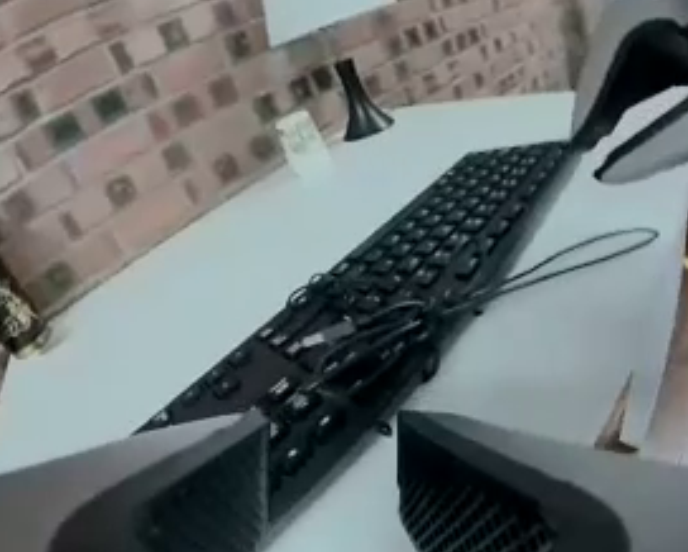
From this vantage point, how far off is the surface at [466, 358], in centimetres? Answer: Maybe 20 centimetres.
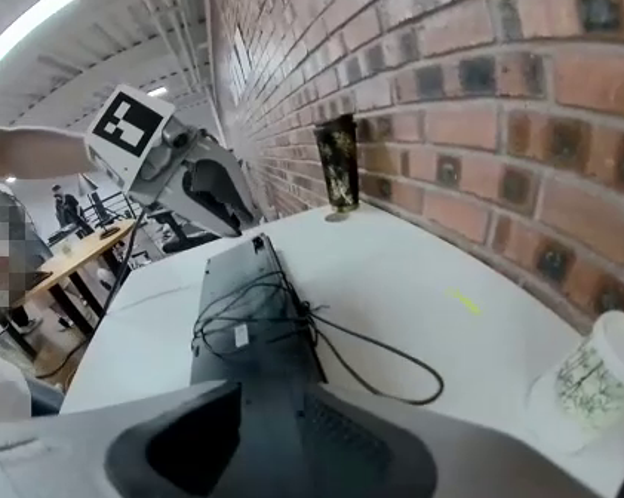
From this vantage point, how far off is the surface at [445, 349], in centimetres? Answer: Maybe 19 centimetres.
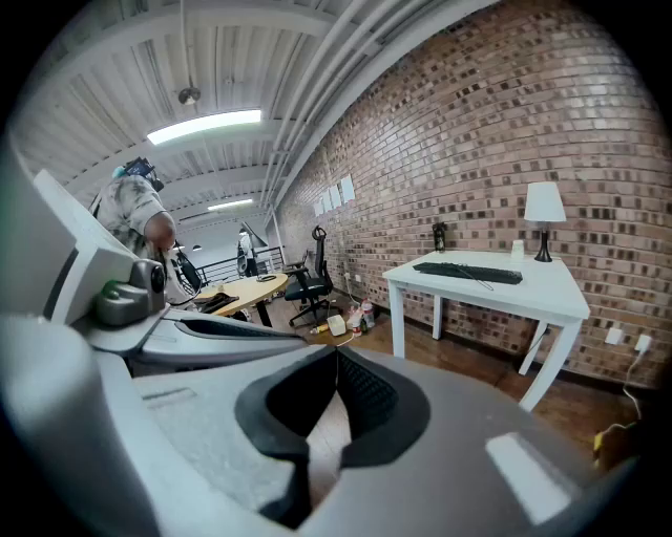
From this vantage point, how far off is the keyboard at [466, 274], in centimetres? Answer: Maybe 50 centimetres.
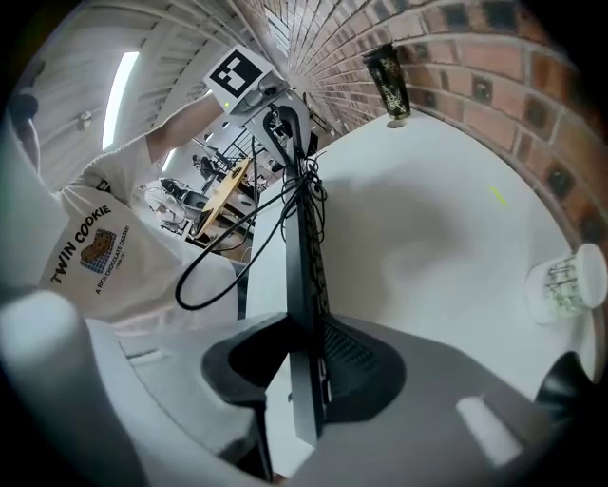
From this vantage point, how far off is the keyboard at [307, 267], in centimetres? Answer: Maybe 11 centimetres.
